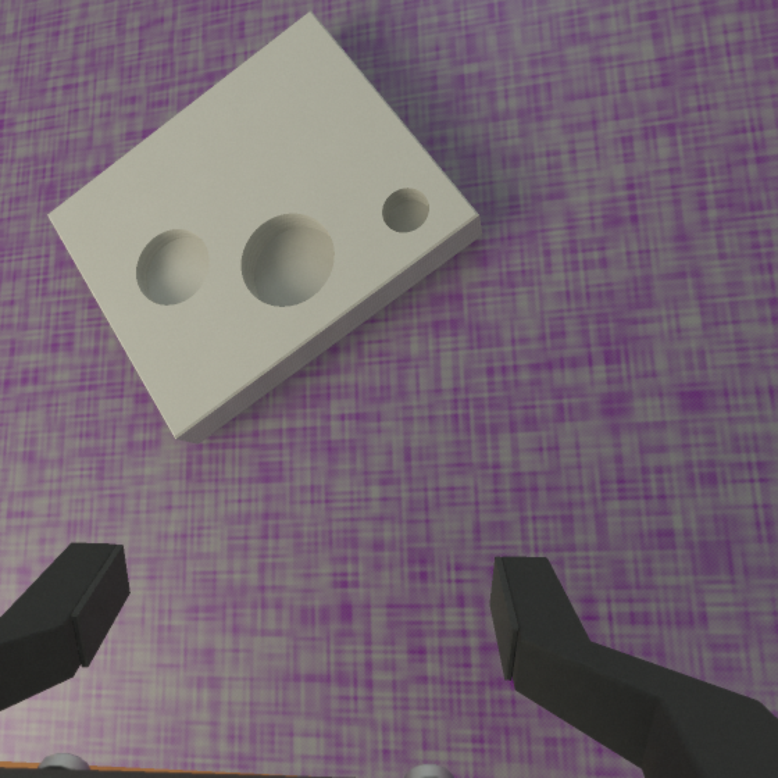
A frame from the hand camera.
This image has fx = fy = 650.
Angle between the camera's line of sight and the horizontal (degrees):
74
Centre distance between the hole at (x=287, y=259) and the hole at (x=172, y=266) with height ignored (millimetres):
29
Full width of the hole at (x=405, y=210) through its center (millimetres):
11
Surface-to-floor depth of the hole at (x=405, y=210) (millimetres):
6
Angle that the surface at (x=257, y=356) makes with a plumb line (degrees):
90
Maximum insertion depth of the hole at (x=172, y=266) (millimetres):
5
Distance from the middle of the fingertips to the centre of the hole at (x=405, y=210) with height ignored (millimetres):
77
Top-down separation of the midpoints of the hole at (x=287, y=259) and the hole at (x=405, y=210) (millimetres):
29
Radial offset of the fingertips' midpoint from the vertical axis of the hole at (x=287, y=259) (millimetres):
69
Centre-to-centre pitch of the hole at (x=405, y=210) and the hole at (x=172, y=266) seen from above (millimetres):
57
